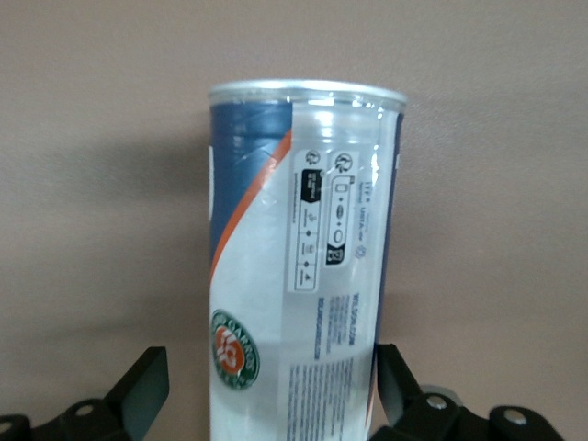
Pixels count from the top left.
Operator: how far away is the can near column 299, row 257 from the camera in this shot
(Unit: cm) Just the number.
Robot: 11.6
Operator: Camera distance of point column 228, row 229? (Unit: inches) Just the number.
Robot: 4.7
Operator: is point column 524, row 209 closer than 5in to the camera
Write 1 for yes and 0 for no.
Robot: 0
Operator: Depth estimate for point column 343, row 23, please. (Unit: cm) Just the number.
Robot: 16.5
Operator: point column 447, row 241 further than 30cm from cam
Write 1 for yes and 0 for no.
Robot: 0
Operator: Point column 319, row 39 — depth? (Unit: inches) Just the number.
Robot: 6.5
